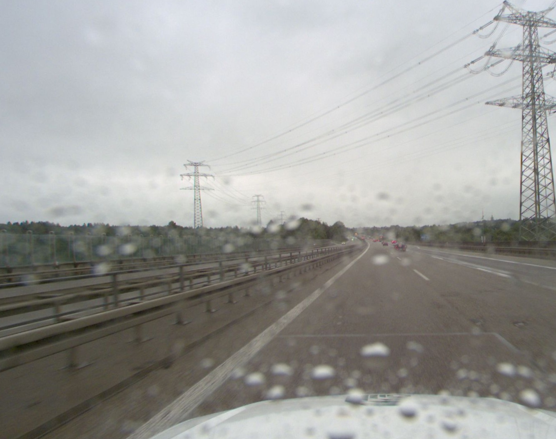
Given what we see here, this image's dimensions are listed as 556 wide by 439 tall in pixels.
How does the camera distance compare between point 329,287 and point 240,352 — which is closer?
point 240,352

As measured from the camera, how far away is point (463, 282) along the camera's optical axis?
536 inches

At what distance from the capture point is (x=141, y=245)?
4772 centimetres

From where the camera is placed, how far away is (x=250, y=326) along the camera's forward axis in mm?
7782

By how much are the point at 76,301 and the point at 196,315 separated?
100 inches

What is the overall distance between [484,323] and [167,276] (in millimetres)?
8788

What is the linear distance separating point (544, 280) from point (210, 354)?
12745mm

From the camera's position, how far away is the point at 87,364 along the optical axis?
5.49 metres

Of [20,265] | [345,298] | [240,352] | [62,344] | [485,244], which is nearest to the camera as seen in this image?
[62,344]

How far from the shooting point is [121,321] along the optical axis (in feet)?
19.3

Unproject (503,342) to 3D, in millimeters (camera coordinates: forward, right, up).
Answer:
(5306, 3315, -1796)

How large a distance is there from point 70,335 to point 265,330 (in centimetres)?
320

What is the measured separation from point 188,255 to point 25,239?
24.5 metres

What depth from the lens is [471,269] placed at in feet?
64.1

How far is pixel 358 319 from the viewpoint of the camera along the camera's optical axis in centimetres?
786

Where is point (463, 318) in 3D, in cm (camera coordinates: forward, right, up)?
(727, 365, -193)

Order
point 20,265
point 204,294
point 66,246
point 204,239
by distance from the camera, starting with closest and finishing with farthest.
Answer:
point 204,294, point 20,265, point 66,246, point 204,239

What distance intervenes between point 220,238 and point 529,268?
54.6 metres

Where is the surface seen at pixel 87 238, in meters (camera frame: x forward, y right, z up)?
(40.04, -15.79, -1.78)

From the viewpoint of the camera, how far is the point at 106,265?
138 ft

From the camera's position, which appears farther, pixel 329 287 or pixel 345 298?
pixel 329 287

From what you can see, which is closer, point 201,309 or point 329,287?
point 201,309

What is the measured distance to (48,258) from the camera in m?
36.3
